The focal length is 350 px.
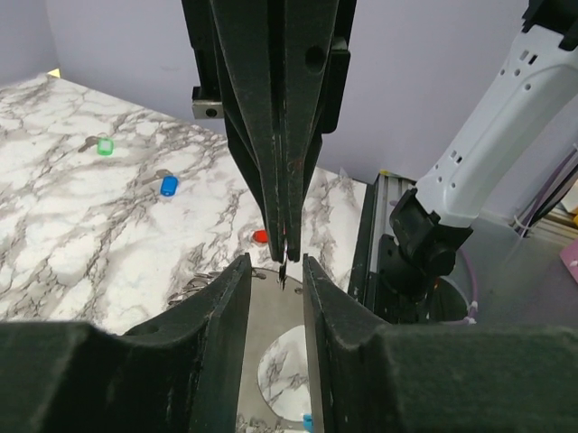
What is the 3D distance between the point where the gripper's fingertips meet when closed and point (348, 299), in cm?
5.6

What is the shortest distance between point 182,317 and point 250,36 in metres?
0.097

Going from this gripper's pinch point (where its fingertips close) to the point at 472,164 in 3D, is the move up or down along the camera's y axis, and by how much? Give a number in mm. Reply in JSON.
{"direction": "up", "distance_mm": 75}

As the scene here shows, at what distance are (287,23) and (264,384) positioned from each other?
0.337m

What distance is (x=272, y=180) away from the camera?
142 millimetres

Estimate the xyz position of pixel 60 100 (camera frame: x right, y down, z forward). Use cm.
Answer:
(-44.3, -23.1, 67.2)

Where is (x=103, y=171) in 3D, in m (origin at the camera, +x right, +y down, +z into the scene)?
(-0.292, -0.076, 0.546)

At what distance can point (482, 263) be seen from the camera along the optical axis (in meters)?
0.594

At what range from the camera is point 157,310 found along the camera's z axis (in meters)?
0.393

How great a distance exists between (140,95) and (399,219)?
63.2 cm

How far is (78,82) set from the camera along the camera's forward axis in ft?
2.591

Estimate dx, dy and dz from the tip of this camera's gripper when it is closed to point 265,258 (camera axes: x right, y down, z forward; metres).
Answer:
(-0.030, 0.034, 0.344)

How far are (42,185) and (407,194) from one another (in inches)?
19.62

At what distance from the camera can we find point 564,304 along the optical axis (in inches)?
22.26

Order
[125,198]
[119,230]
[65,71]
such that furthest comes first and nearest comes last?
[65,71]
[125,198]
[119,230]

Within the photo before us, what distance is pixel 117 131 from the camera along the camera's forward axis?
638mm

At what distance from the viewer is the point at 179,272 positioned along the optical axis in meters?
0.439

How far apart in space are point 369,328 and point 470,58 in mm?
652

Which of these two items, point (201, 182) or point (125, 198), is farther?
point (201, 182)

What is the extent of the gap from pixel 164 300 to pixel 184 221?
138mm

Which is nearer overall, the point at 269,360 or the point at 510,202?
the point at 269,360

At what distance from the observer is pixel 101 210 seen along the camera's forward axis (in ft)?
1.592

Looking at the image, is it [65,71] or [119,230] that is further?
[65,71]

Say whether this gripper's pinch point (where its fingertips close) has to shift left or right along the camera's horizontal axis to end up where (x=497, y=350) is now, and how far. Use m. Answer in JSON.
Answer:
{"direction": "right", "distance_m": 0.025}

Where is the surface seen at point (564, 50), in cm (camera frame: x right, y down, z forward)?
(22.1, -13.7, 28.3)

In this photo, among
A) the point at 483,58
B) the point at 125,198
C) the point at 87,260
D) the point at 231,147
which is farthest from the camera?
the point at 483,58

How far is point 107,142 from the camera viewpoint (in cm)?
60.4
